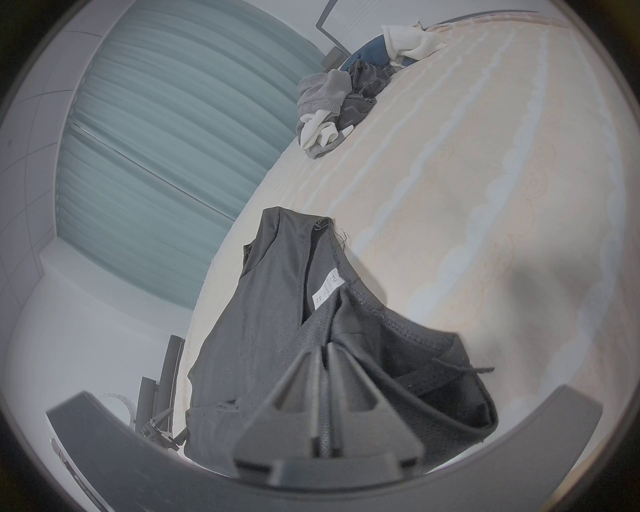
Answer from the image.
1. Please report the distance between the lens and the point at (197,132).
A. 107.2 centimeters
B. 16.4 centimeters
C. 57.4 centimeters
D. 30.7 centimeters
A. 107.2 centimeters
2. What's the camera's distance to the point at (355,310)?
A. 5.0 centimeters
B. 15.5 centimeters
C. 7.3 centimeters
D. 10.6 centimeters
D. 10.6 centimeters
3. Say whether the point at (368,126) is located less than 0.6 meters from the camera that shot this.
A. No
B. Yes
B. Yes
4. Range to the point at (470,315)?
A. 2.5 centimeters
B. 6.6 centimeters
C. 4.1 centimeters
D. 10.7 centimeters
B. 6.6 centimeters
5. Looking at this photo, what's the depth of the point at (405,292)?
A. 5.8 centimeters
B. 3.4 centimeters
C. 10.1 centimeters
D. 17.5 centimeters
C. 10.1 centimeters
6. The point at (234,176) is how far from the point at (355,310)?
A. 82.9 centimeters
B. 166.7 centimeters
B. 166.7 centimeters
